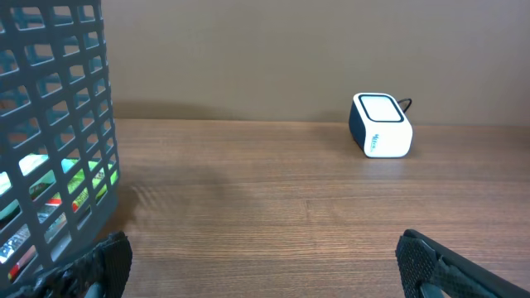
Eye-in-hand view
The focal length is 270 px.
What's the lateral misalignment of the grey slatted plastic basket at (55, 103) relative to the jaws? 16.5 centimetres to the left.
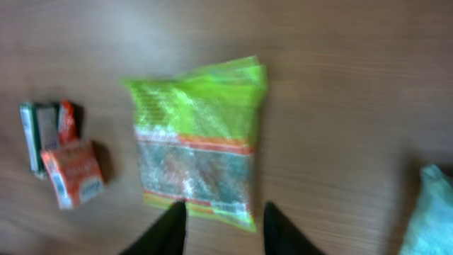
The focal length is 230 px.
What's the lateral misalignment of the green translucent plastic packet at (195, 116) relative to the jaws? 3.0 centimetres to the left.
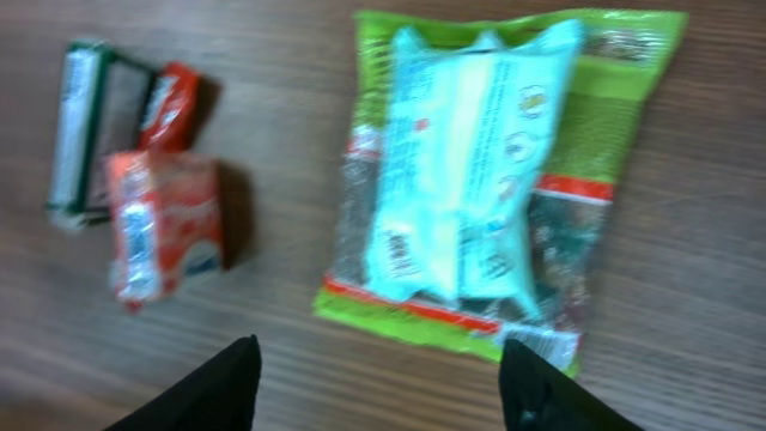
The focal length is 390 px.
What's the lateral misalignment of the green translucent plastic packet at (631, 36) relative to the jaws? 10.9 centimetres to the right.
